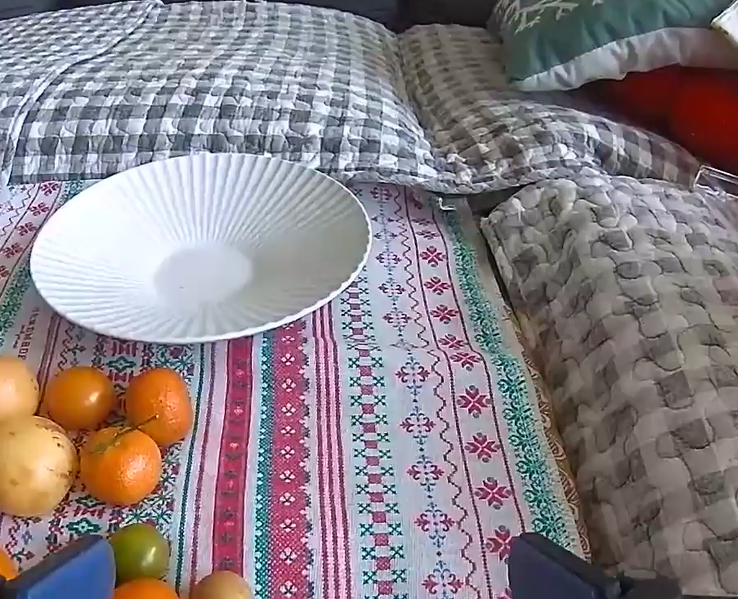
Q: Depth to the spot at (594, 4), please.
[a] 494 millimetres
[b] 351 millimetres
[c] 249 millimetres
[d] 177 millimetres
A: a
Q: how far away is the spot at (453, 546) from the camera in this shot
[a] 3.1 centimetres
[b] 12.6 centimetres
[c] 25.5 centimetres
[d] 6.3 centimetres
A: c
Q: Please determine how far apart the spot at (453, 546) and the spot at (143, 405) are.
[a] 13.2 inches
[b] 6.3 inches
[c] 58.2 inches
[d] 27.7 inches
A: b
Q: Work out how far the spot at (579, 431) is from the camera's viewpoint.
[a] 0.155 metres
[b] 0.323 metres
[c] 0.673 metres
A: b
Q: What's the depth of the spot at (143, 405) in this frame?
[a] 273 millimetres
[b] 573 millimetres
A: a
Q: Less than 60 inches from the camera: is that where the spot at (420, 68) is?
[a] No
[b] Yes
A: b
